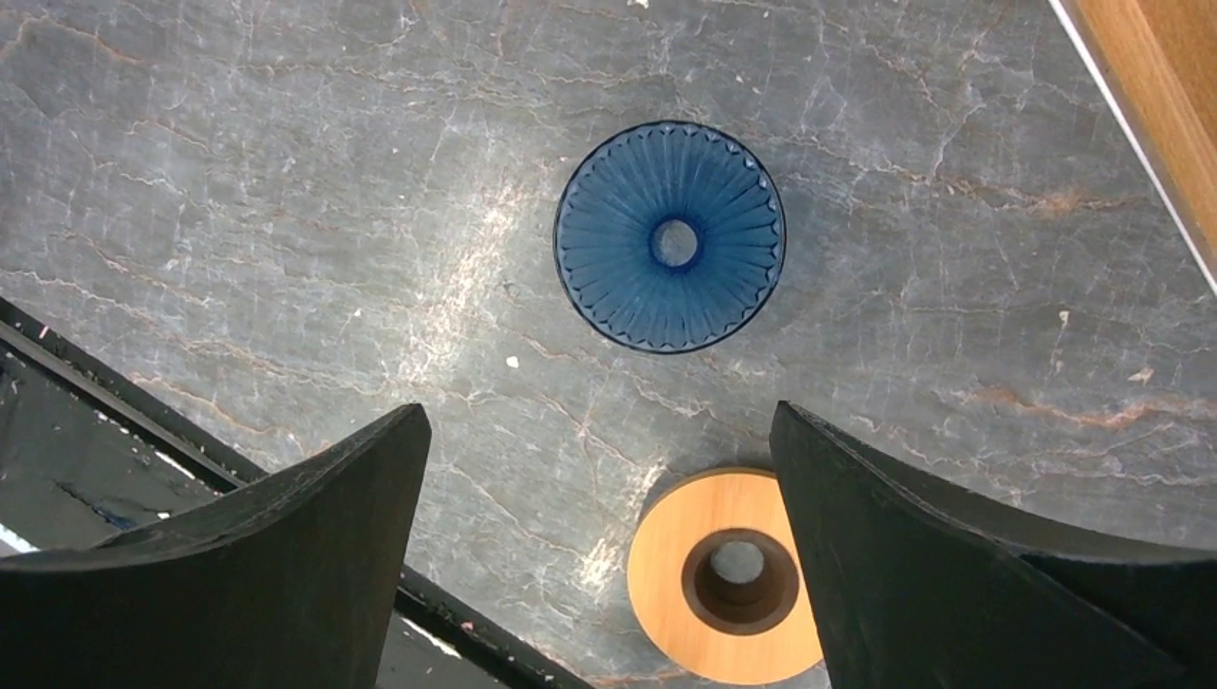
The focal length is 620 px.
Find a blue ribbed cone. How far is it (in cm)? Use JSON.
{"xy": [670, 237], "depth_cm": 32.9}
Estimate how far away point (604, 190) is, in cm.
27.6
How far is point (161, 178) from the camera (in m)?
0.373
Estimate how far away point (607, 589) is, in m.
0.368
